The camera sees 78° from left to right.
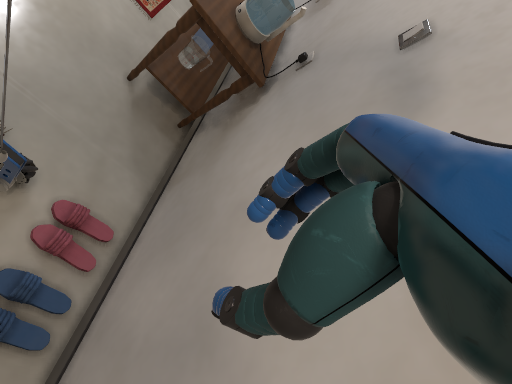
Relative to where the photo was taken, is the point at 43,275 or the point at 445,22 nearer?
the point at 445,22

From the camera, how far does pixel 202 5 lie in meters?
1.241

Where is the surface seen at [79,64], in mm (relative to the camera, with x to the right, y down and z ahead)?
(-817, -590, 1453)

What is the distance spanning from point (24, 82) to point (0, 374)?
1048 millimetres

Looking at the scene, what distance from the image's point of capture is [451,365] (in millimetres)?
385

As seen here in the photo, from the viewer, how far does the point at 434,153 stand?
0.077 metres

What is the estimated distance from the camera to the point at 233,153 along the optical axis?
124.2 centimetres

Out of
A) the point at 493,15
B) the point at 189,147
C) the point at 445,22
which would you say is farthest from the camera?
the point at 189,147

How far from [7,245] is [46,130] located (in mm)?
472

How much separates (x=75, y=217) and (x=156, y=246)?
339 mm

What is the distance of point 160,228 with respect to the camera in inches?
49.18

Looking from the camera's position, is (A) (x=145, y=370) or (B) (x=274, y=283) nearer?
(B) (x=274, y=283)

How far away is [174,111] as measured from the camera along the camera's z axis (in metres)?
1.820

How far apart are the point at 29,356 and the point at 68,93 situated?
103.4 centimetres

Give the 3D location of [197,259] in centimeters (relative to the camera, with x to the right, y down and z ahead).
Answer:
(-17.2, 19.8, 92.2)

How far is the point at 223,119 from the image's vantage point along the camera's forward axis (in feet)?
5.257

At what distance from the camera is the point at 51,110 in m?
1.301

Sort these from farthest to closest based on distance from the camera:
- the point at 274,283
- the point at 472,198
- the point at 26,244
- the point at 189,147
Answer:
1. the point at 189,147
2. the point at 26,244
3. the point at 274,283
4. the point at 472,198

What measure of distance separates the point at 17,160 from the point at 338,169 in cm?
111.3

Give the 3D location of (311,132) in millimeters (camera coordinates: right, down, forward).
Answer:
(168, -180, 952)

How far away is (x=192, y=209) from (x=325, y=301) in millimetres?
1105

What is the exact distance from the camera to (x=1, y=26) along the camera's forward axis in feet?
4.087

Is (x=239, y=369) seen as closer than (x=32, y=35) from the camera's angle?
Yes
